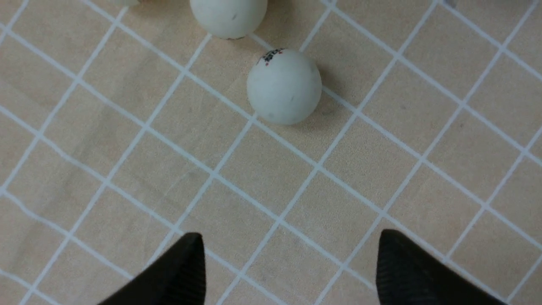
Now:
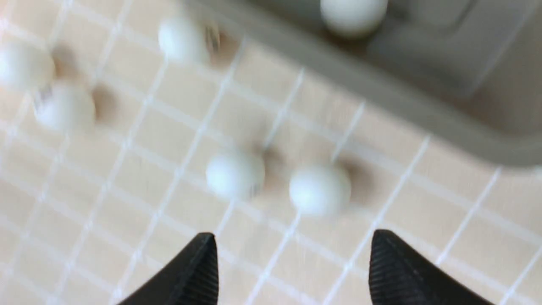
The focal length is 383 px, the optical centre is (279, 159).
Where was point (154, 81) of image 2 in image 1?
out of view
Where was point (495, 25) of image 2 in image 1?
out of view
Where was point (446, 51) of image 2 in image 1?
out of view
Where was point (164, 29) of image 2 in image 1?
out of view
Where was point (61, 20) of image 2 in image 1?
out of view
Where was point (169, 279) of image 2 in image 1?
on the gripper
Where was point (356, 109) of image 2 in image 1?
out of view
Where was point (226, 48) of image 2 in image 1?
out of view
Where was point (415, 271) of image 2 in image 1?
on the gripper
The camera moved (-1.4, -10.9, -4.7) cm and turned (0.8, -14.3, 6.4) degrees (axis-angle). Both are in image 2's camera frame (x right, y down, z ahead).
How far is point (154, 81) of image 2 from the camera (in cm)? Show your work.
Same point in image 1: out of view, so can't triangulate
Estimated depth ≈ 28.7 cm
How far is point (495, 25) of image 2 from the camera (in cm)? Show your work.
Same point in image 1: out of view, so can't triangulate
Estimated depth ≈ 23.7 cm
